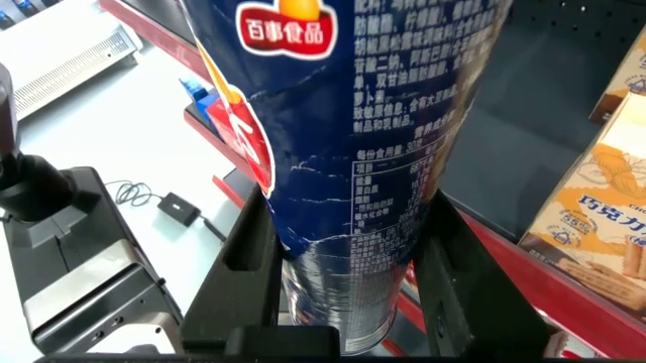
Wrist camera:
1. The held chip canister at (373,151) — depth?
2.4 inches
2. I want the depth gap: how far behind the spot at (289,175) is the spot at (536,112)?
10.3 inches
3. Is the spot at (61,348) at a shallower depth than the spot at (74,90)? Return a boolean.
True
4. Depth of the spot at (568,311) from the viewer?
9.7 inches
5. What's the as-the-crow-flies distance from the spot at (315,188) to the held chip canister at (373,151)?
0.6 inches
